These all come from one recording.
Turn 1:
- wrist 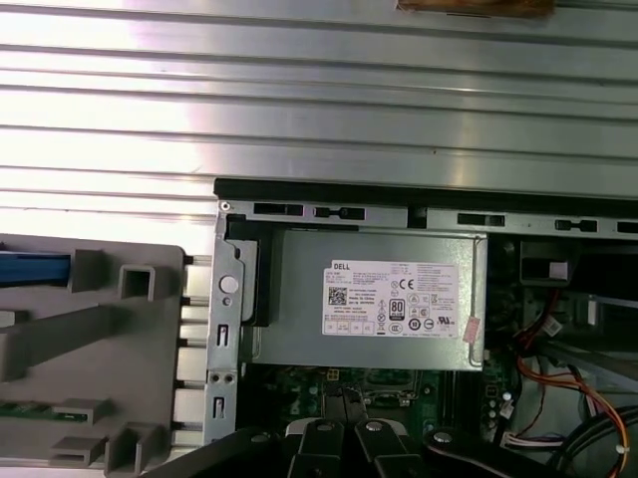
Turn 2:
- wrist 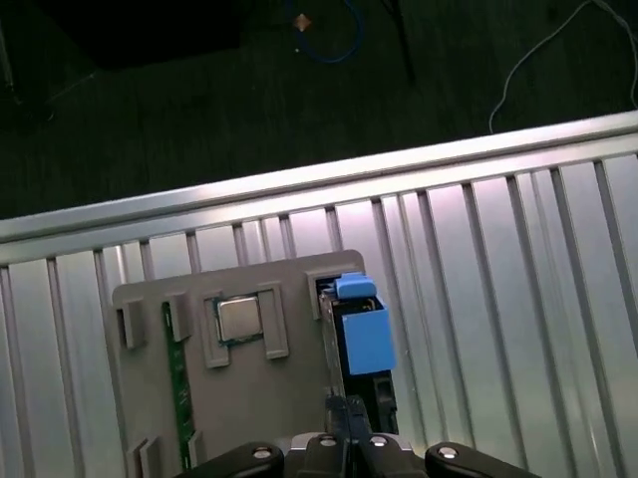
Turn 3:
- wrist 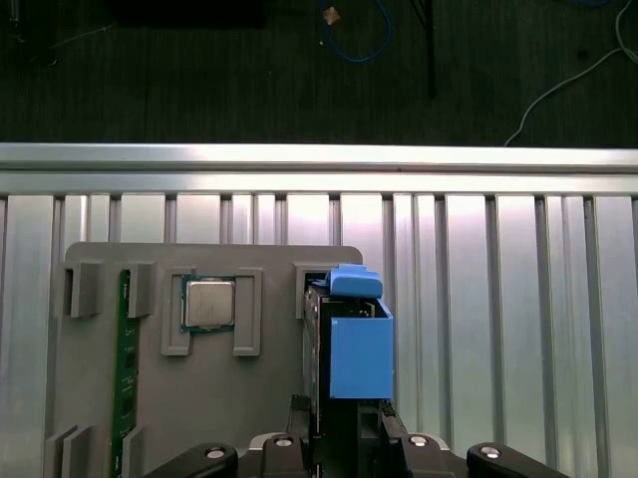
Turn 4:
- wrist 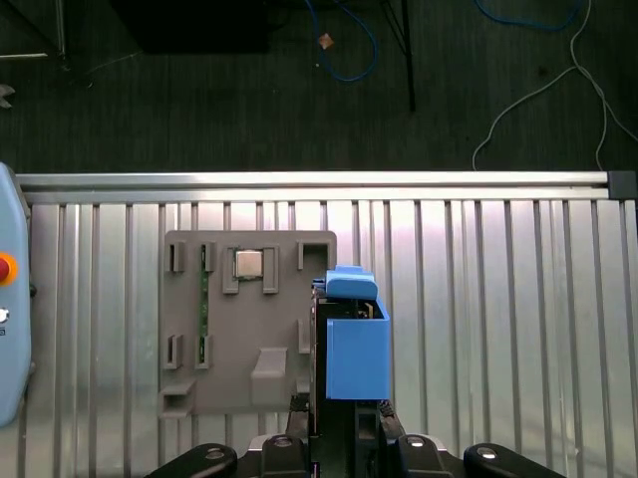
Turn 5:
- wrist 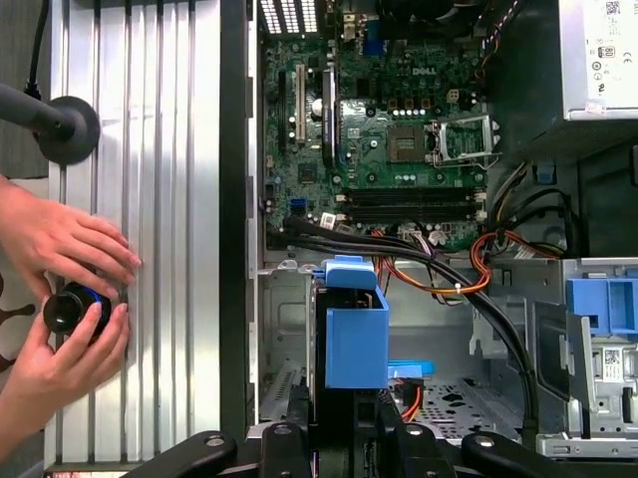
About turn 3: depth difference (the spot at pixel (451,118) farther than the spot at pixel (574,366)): 872 millimeters
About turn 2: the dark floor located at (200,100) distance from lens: 1176 millimeters
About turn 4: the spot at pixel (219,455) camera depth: 102 millimeters
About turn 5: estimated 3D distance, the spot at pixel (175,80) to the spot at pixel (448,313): 425 millimeters
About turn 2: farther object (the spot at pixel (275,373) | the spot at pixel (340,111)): The spot at pixel (340,111)
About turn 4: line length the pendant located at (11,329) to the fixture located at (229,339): 232 millimeters
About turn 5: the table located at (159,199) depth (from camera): 473 millimeters
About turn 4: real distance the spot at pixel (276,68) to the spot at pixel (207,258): 1081 millimeters
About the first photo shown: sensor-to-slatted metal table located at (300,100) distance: 383 millimeters
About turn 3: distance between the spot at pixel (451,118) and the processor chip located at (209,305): 1095 millimeters
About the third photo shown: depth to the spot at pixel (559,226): 300 millimeters
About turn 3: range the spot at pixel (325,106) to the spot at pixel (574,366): 996 millimeters
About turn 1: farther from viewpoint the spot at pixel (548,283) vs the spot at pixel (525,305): The spot at pixel (525,305)
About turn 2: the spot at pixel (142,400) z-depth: 311 millimeters
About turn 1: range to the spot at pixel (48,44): 381 millimeters
